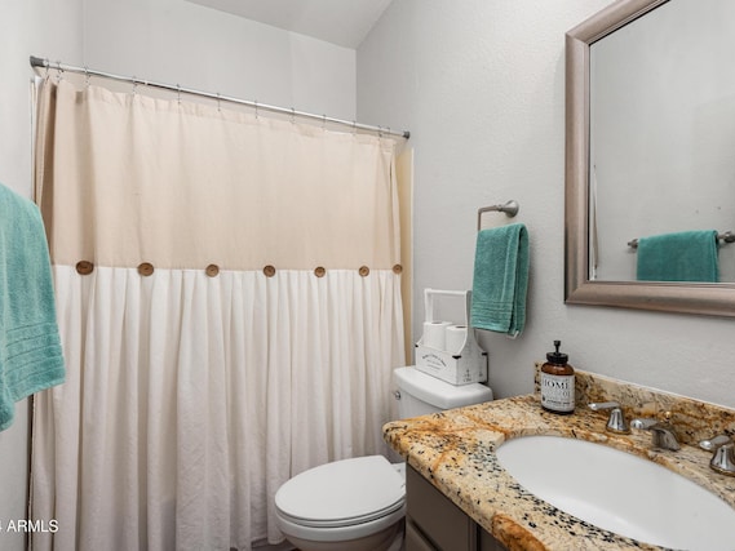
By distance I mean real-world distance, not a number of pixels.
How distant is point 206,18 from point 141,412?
1.98 metres

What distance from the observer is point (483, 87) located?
131 cm

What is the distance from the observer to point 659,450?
716mm

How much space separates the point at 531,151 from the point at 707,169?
0.46m

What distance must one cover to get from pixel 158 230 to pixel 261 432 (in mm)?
901

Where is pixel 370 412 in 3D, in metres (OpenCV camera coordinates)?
(0.02, 0.65, 1.74)

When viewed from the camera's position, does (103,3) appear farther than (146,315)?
Yes

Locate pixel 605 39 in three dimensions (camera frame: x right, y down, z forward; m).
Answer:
(0.62, -0.61, 0.92)

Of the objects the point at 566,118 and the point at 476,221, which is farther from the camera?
the point at 476,221

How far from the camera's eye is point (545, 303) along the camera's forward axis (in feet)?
3.59

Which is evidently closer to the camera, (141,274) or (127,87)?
(141,274)

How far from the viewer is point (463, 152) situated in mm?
1424

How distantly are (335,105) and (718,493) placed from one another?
236cm

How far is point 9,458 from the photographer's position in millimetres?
1026

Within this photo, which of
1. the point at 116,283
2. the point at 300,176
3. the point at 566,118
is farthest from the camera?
the point at 300,176

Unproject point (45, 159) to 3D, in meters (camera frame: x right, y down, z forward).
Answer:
(-1.09, -0.39, 1.27)

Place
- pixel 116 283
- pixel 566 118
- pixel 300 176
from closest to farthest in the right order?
pixel 566 118 → pixel 116 283 → pixel 300 176

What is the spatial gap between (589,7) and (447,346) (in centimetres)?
109

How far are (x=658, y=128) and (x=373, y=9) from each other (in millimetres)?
1699

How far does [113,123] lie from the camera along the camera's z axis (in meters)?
1.33

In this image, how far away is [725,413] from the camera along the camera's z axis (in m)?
0.69

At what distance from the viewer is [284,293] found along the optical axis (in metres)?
1.57

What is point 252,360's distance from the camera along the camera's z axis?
4.99ft
